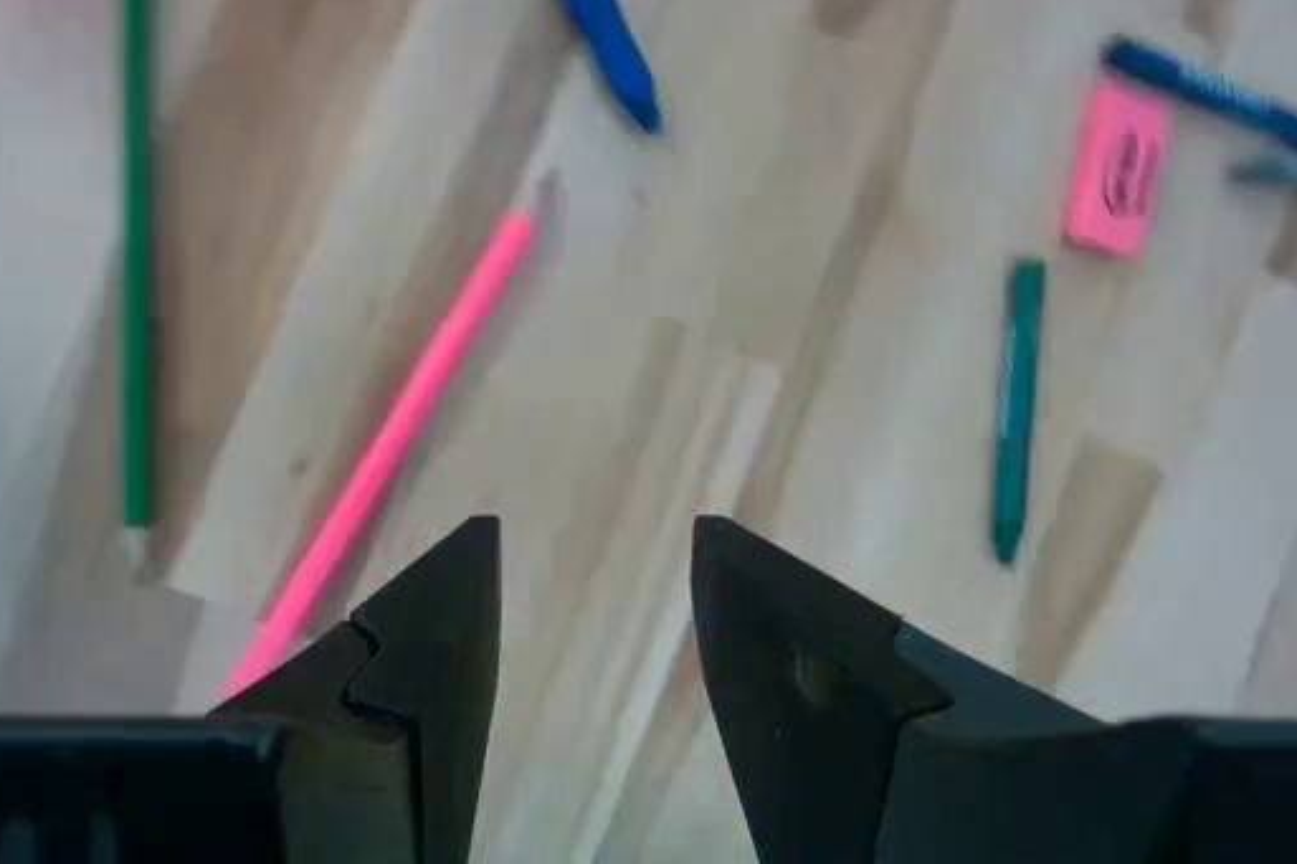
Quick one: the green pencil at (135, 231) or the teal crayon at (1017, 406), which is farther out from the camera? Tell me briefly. I'd go with the teal crayon.
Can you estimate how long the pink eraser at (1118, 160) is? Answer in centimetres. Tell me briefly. It measures roughly 5.2cm.
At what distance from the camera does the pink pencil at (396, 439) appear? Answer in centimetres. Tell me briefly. It's 21.2cm away.
